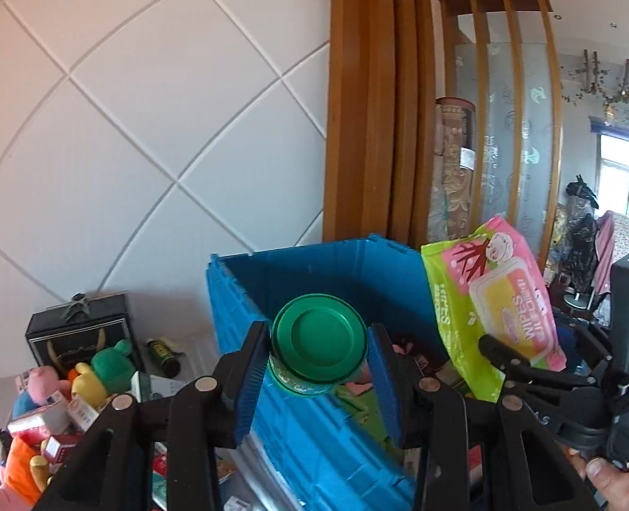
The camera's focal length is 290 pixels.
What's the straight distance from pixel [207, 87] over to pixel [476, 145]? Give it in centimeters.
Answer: 124.9 centimeters
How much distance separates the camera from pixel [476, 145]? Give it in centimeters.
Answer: 120.7 centimeters
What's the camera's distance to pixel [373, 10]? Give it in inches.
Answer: 27.9 inches
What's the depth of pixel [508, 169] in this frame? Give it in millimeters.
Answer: 1208 millimeters
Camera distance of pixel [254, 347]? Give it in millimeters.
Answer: 100 millimeters
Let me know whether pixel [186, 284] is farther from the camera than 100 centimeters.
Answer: No
